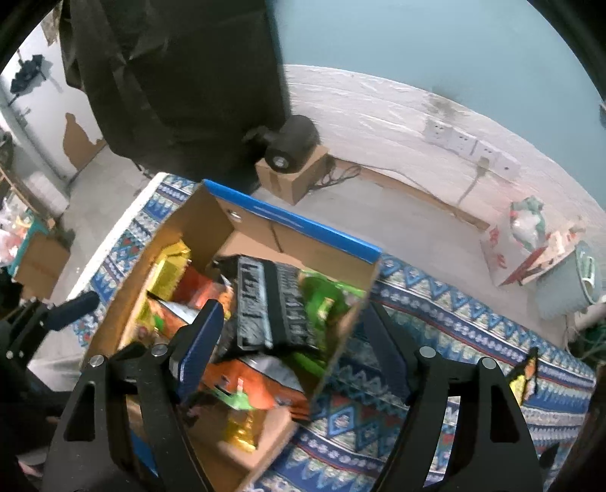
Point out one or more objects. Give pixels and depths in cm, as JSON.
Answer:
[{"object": "black snack bag", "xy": [273, 307], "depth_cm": 17.4}, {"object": "orange bags", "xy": [254, 382], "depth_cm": 15.8}]

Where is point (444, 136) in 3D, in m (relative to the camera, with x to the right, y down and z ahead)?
(0.462, -0.332, 0.547)

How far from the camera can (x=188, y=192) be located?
411mm

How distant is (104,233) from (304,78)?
121.2 cm

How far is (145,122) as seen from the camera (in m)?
0.440

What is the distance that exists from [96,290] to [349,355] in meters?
0.470

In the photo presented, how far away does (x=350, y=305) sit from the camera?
27.3cm

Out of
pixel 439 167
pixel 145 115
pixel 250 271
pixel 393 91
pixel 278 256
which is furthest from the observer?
pixel 439 167

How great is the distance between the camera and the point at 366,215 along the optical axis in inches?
31.20

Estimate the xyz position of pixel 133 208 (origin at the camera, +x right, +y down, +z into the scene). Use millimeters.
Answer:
(-351, -81, 422)

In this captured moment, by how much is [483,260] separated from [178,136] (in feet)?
3.416

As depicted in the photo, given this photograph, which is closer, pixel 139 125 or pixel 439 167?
pixel 139 125

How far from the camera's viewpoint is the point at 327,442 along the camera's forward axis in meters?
0.190

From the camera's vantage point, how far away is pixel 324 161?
85.7 cm

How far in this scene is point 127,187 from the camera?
3.595ft

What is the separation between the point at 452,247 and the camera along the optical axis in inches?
26.83

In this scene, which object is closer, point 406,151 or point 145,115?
point 145,115

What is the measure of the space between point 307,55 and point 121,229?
72.9cm
